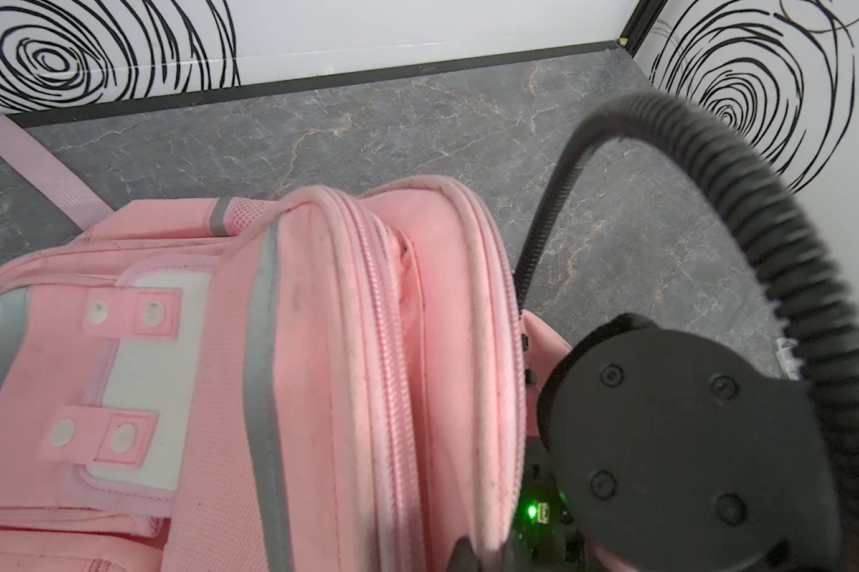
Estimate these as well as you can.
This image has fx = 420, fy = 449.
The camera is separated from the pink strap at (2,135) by 34.8 cm.
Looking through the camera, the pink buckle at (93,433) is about 18.3 cm away.
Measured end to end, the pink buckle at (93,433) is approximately 4.5 cm.
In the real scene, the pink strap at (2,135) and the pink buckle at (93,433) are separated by 34.2 cm, point to point.
